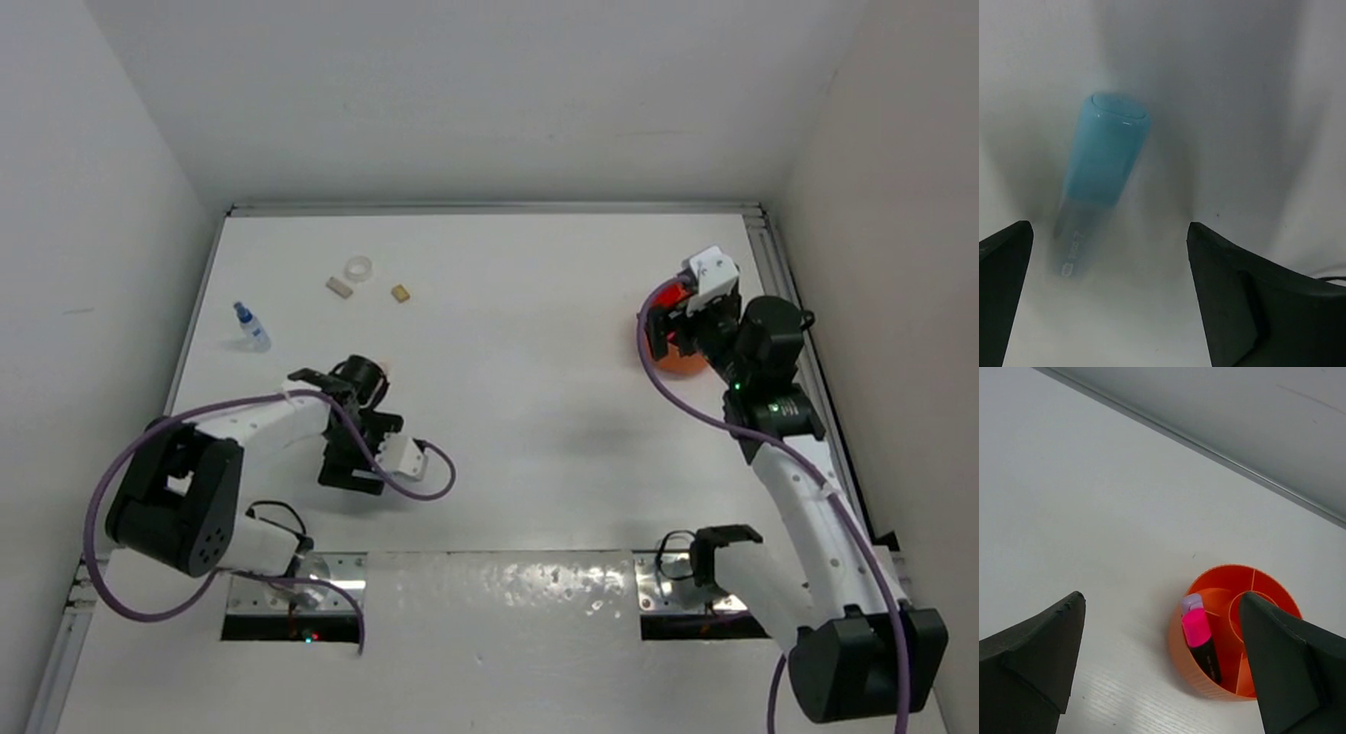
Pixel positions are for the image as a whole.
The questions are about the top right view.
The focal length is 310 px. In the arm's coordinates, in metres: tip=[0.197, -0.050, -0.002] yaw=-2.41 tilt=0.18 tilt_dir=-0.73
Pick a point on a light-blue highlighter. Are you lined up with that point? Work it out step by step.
Light-blue highlighter: pixel (1098, 170)
Going straight down, the gripper lands at: (1108, 222)
Error right in the image ≈ -0.002 m
Error up in the image ≈ 0.035 m
Image right, in the arm's axes = (cos(yaw), sin(yaw)) = (cos(-2.41), sin(-2.41)) = (-0.744, -0.668)
Image up, in the arm's axes = (-sin(yaw), cos(yaw)) = (0.668, -0.744)
Move = error right * image right + error up * image up = -0.002 * (-0.744, -0.668) + 0.035 * (0.668, -0.744) = (0.025, -0.025) m
Goal = tip + move = (0.197, -0.050) + (0.025, -0.025) = (0.222, -0.075) m
Length of the move = sqrt(0.025^2 + (-0.025)^2) = 0.035 m
Lined up (within 0.02 m)? 0.035 >= 0.02, so no
